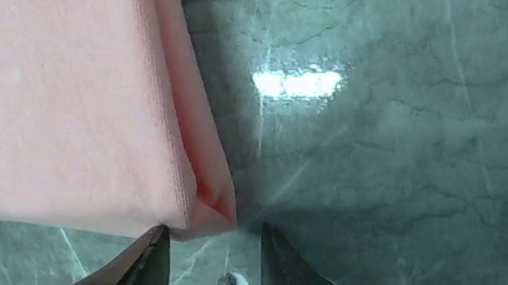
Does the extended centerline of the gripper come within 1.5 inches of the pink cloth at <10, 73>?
no

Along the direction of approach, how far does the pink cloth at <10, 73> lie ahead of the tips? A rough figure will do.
Roughly 2 inches ahead of the tips.

